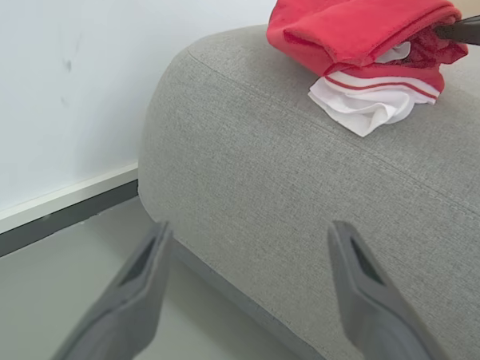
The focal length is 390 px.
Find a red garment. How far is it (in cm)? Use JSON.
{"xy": [355, 9], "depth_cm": 32.2}
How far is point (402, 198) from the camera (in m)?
0.322
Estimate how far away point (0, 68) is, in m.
0.401
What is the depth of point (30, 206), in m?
0.509
